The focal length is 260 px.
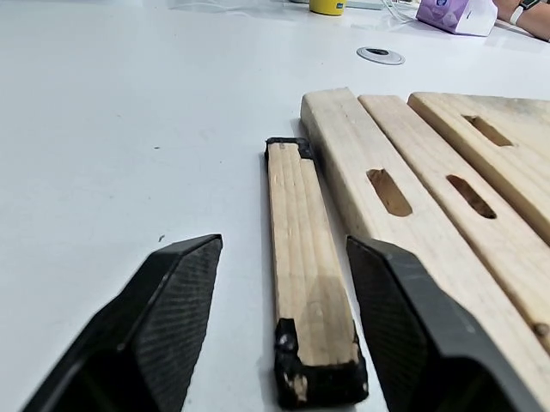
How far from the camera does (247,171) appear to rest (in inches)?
5.79

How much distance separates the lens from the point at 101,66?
217mm

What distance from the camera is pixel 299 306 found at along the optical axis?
8.7cm

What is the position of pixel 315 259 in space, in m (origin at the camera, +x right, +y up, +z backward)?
(0.014, -0.014, -0.101)

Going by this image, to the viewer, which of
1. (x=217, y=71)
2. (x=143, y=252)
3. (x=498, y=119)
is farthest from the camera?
(x=217, y=71)

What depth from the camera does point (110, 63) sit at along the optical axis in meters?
0.22

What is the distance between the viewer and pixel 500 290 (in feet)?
0.29

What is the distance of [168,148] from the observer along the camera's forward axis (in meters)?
0.15

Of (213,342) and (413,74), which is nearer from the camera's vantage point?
(213,342)

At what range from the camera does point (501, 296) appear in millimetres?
87

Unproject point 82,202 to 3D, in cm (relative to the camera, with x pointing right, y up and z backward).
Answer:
(-9.1, 1.0, -12.0)

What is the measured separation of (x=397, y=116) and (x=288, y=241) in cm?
12.2

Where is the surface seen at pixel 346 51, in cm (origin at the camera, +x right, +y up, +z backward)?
(8.1, 21.2, -32.0)

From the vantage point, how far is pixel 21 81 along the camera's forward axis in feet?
0.62

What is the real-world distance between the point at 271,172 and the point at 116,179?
0.257 feet

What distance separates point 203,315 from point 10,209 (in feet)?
0.34

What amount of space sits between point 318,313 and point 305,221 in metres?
0.04

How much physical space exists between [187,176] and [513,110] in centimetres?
22.6

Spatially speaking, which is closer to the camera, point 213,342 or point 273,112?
point 213,342

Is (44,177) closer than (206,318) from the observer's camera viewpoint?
No

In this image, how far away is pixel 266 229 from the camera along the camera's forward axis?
0.395 feet

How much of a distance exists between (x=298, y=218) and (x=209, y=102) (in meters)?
0.14

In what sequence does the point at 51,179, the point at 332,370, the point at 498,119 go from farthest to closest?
the point at 498,119
the point at 51,179
the point at 332,370
